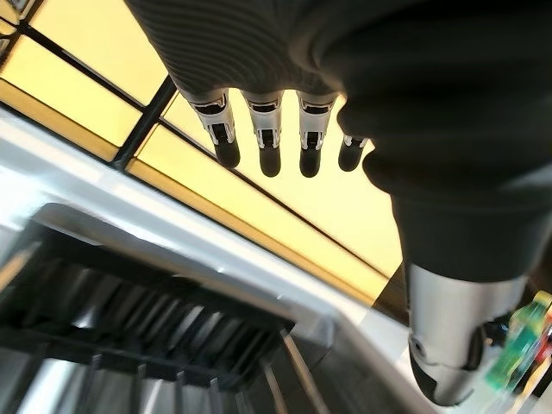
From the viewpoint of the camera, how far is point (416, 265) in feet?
0.269

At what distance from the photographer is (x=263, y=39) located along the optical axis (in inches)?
2.69

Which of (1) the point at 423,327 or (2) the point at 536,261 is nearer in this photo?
(2) the point at 536,261

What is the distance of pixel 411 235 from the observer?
0.248 feet

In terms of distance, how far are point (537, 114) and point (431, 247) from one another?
0.038m

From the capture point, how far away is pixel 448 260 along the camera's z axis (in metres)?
0.075

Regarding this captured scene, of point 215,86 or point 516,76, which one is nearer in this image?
point 516,76

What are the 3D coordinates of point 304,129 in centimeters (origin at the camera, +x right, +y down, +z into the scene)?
(1.3, -5.5, 16.1)

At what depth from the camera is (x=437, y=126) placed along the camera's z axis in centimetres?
5.3

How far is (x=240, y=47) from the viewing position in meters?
0.072

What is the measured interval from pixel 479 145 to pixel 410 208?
21 mm

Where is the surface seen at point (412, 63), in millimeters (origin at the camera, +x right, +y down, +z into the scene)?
(24, -29, 49)

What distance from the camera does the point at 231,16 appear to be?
0.206ft

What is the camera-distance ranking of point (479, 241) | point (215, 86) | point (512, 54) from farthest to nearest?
point (215, 86) → point (479, 241) → point (512, 54)

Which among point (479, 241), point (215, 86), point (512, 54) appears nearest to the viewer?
point (512, 54)

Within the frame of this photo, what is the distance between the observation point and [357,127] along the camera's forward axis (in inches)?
2.52

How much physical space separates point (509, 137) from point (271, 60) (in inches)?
2.38

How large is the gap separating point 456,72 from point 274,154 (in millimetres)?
139

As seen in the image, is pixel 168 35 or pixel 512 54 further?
pixel 168 35

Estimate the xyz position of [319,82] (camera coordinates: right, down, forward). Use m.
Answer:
(0.012, -0.045, 0.088)

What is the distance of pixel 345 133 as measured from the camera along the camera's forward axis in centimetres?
7.1

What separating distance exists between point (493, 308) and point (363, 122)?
67 millimetres
